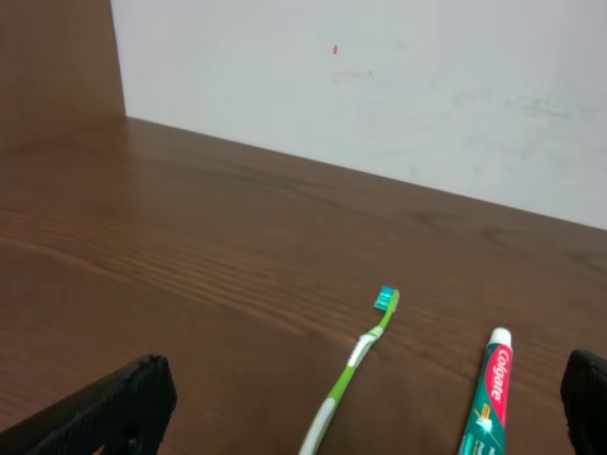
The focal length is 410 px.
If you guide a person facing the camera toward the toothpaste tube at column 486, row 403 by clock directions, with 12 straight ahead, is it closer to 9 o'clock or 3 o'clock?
9 o'clock
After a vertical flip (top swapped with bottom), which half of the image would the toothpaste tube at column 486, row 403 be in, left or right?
right
